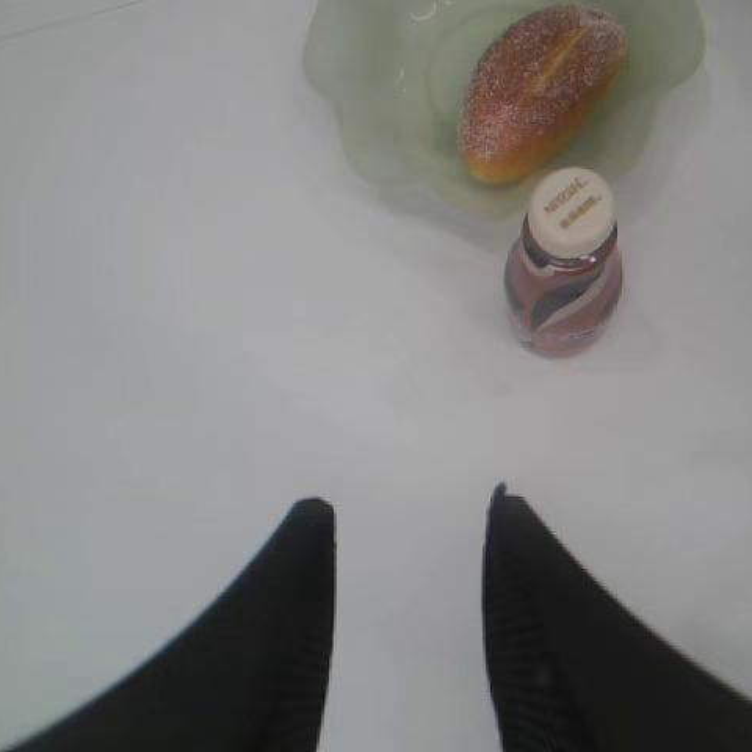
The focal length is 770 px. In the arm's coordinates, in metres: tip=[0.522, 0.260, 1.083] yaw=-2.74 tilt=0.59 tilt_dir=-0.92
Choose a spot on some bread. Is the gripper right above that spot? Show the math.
Bread: pixel (544, 74)
Where the gripper would land: (494, 522)
Error right in the picture ≈ 0.033 m
Error up in the picture ≈ 0.231 m
Picture right, in the arm's axes = (cos(yaw), sin(yaw)) = (cos(-2.74), sin(-2.74)) = (-0.920, -0.391)
Picture up, in the arm's axes = (-sin(yaw), cos(yaw)) = (0.391, -0.920)
Move = error right × picture right + error up × picture up = 0.033 × (-0.920, -0.391) + 0.231 × (0.391, -0.920) = (0.060, -0.225) m
Goal = tip + move = (0.522, 0.260) + (0.060, -0.225) = (0.582, 0.035) m
Length of the move = √(0.060² + (-0.225)²) = 0.233 m
Lined up (within 0.02 m)? 0.233 ≥ 0.02, so no
